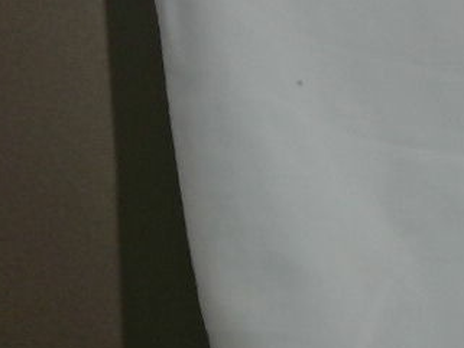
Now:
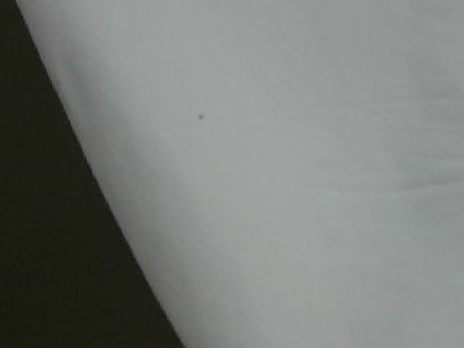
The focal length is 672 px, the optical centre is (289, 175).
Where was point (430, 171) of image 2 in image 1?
out of view
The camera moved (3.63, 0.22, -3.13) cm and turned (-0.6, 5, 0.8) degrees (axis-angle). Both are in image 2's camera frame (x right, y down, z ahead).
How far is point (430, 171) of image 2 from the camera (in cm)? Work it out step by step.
Same point in image 1: out of view, so can't triangulate
Estimated depth ≈ 29.3 cm
